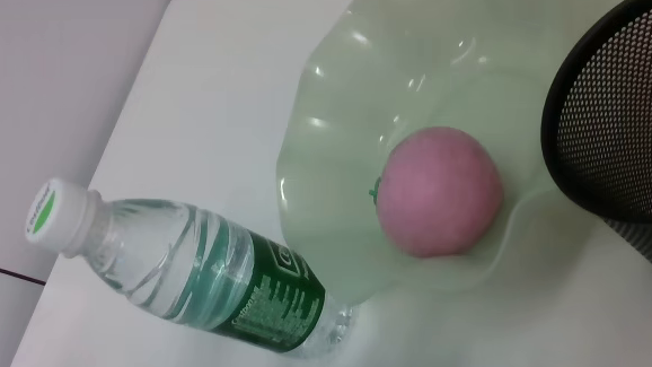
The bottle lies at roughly 33.0cm from the camera.
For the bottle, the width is 5.7cm.
